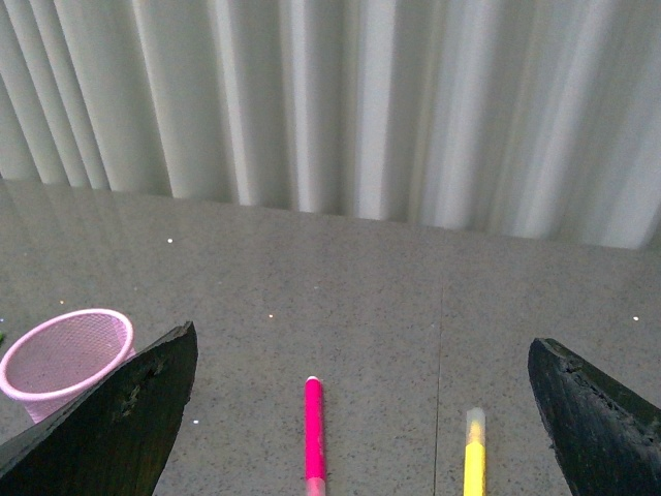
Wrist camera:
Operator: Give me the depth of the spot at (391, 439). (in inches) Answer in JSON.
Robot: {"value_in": 13.6}
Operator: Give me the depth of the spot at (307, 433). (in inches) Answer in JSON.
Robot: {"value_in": 13.5}
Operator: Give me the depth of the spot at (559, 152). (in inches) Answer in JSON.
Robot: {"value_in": 23.0}
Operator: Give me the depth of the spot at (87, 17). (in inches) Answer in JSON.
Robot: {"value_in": 24.8}
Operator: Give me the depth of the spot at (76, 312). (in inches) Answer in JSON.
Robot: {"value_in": 13.2}
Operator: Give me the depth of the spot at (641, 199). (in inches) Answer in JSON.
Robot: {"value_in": 22.9}
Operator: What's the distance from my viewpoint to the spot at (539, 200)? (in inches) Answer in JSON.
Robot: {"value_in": 24.5}
